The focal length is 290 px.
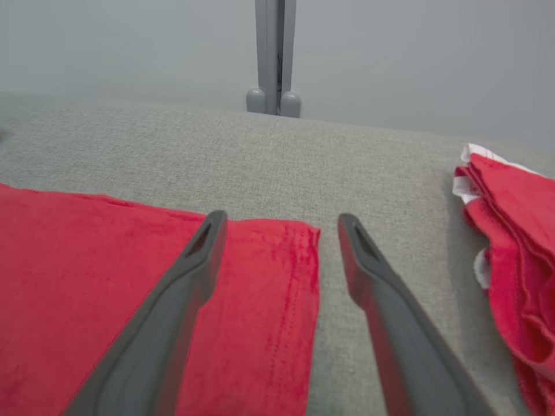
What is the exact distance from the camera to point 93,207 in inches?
6.87

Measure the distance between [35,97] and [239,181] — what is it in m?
0.276

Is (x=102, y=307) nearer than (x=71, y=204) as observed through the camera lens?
Yes

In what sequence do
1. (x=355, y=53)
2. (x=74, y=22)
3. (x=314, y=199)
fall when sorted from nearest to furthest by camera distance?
(x=314, y=199)
(x=355, y=53)
(x=74, y=22)

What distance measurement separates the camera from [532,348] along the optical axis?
0.349 feet

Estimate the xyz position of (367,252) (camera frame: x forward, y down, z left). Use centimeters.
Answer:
(8.8, 1.4, -2.8)

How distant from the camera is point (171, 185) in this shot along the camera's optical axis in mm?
203

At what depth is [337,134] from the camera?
0.897 ft

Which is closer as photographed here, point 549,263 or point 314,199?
point 549,263

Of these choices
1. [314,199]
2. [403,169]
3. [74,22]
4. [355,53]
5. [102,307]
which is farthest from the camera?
[74,22]

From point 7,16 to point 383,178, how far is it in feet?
2.517

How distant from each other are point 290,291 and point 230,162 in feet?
0.391

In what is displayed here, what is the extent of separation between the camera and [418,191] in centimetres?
21.0

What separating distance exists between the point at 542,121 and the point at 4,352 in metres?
0.739

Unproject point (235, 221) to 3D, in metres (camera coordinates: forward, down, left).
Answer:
(0.180, 0.008, 0.026)

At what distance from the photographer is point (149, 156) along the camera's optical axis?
0.745 ft

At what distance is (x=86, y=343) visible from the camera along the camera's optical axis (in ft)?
0.428

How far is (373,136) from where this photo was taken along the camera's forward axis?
273mm

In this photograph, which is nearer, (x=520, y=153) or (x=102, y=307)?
(x=102, y=307)

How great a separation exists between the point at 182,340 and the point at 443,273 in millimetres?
153

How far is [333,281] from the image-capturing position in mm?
158

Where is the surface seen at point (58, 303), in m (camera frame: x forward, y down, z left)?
(0.141, 0.047, 0.109)

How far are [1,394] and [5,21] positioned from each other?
744 mm
